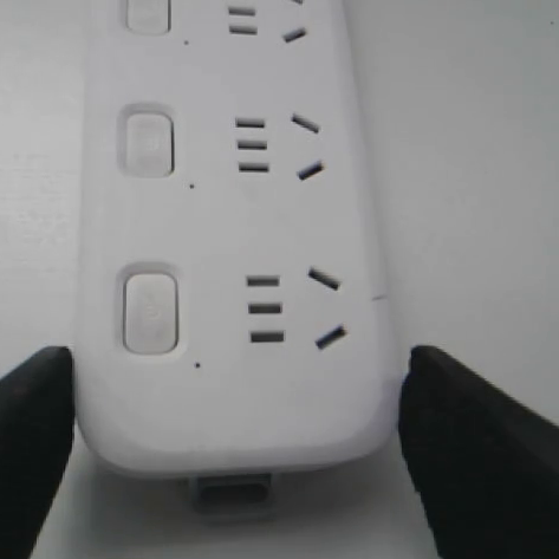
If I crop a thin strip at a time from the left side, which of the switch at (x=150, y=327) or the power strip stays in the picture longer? the power strip
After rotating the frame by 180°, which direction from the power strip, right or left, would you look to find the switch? right
